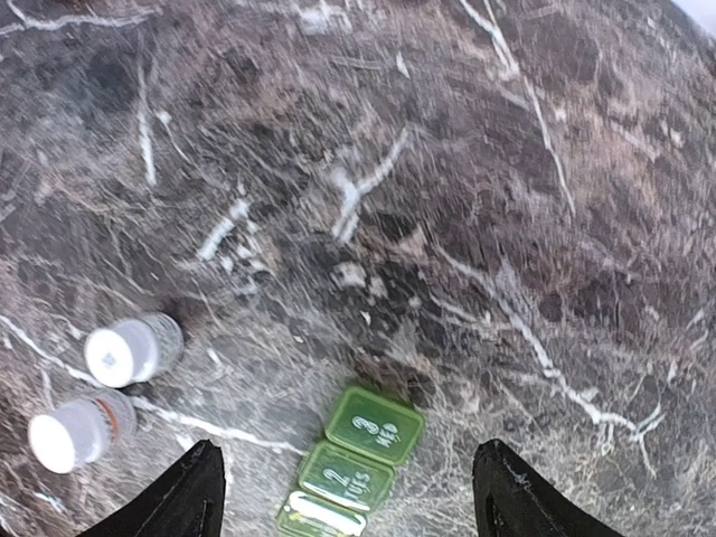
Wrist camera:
[request] closer one? the spot at x=492, y=424 / the spot at x=58, y=467
[reply] spot at x=58, y=467
[request] If you measured from the camera, would the green three-compartment plastic pill box near x=356, y=459 or the spot at x=599, y=25 be closer?
[reply] green three-compartment plastic pill box near x=356, y=459
[request] Quick sanity check: the spot at x=547, y=56 more than 0.4 meters out from the camera? Answer yes or no.
[reply] no
[request] distance from camera to the spot at x=322, y=172, in m? Just the number.
[reply] 0.194
[request] I'm wondering how far the green three-compartment plastic pill box near x=356, y=459 is from the spot at x=492, y=424. [m] Just the number.
[reply] 0.078
[request] How far does the spot at x=554, y=411 lie from the point of view of this shot, in m? Just the number.
[reply] 0.185
